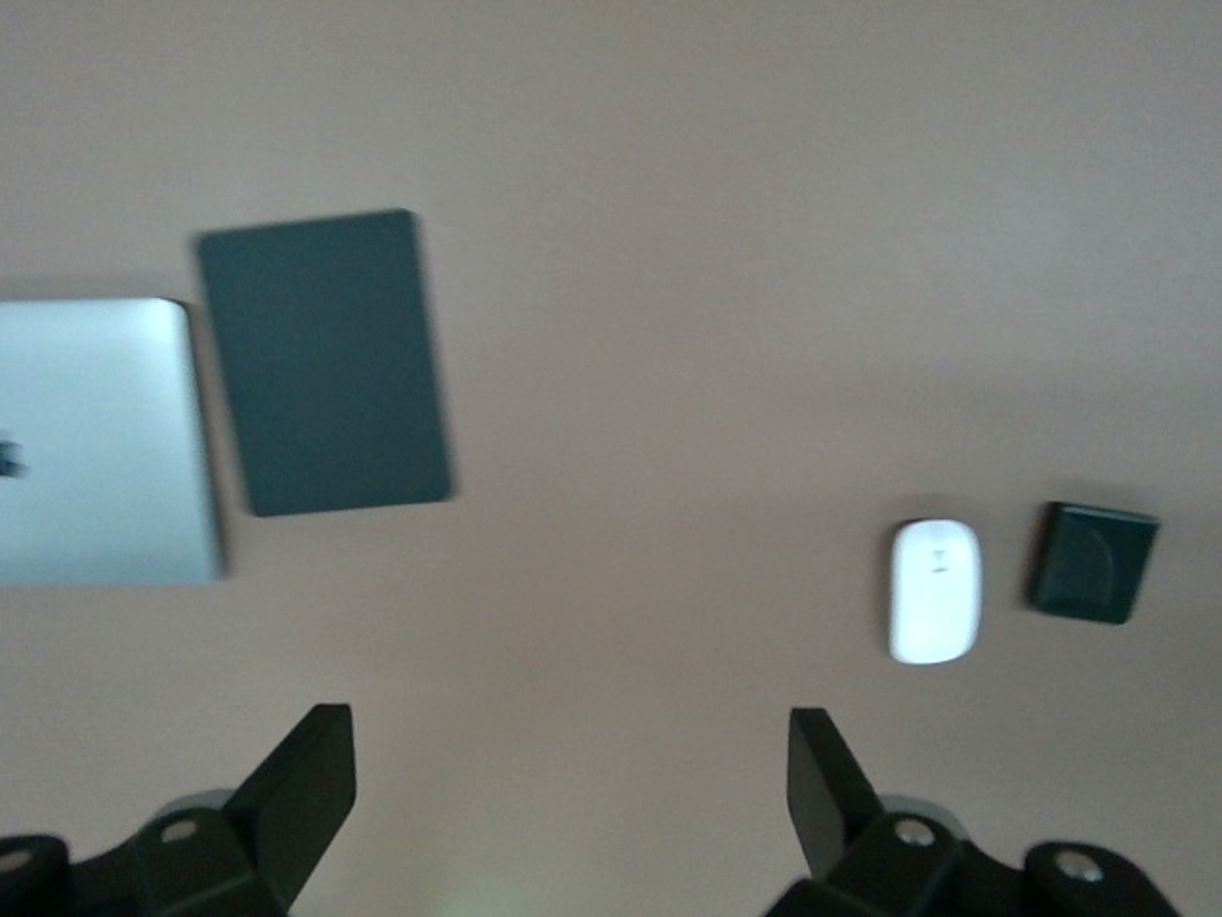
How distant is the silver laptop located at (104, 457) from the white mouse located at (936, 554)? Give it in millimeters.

610mm

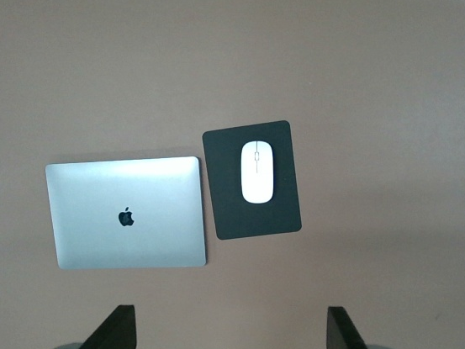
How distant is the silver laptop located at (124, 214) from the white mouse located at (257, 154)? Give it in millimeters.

282mm

